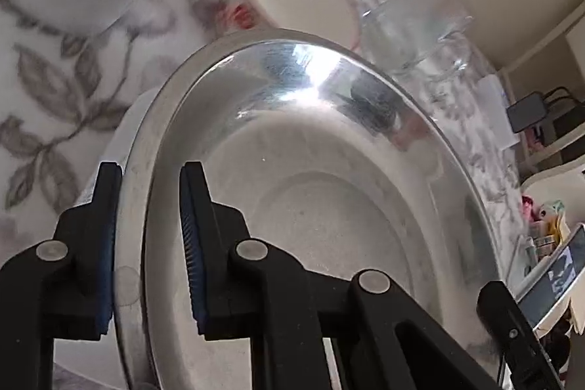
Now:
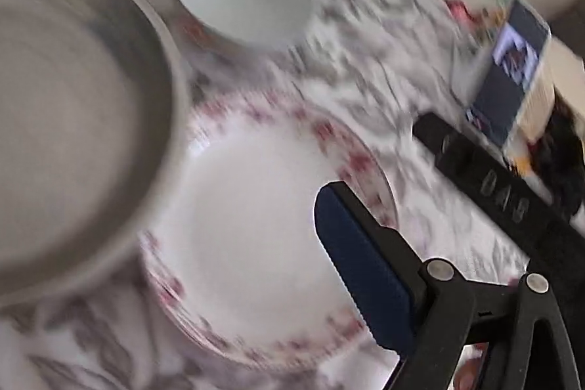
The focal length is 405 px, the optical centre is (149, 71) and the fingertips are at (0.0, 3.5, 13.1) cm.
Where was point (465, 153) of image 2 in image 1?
[538, 370]
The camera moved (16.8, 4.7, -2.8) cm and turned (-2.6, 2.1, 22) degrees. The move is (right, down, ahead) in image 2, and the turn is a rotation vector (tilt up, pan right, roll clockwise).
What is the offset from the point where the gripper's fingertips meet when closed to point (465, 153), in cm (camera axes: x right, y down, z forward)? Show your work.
Match in image 1: (538, 370)
Lens distortion: too large to triangulate
Depth: about 11.5 cm
Right of the camera: about 11.9 cm
Down from the camera: about 3.1 cm
From the fingertips = (right, down, depth) - fingertips = (11.9, 3.1, 11.5) - (0.0, 3.5, 13.1) = (11.9, -0.4, -1.6) cm
Between the fingers? no
